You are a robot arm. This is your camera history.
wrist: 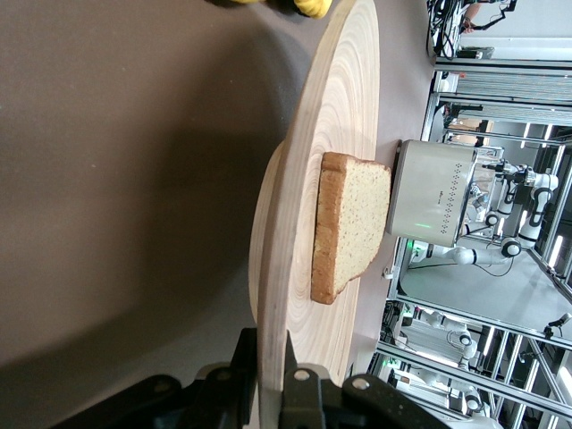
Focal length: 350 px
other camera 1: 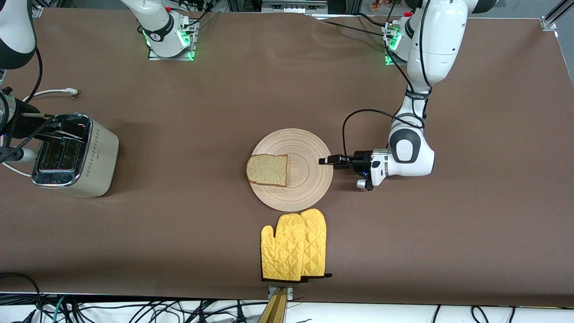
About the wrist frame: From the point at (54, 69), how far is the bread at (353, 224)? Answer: 15.6 centimeters.
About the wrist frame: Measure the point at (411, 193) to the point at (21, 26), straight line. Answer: 83.7 centimeters.
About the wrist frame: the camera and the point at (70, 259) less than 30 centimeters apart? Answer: Yes.
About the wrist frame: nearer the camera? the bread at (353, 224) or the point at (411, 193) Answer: The bread at (353, 224).
